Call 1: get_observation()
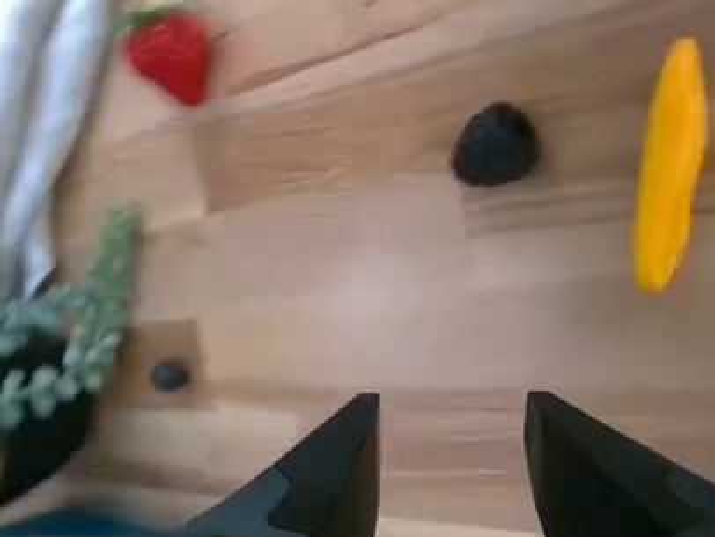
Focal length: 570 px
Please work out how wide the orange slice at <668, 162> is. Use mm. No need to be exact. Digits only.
16

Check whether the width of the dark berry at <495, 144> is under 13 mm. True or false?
false

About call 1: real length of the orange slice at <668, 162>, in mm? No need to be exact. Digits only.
67

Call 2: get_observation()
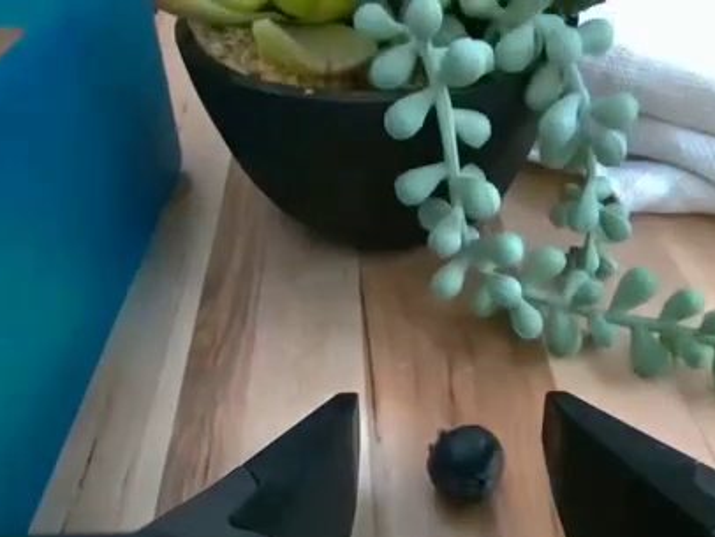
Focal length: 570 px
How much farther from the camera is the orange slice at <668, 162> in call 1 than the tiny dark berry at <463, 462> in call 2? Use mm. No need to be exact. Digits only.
44

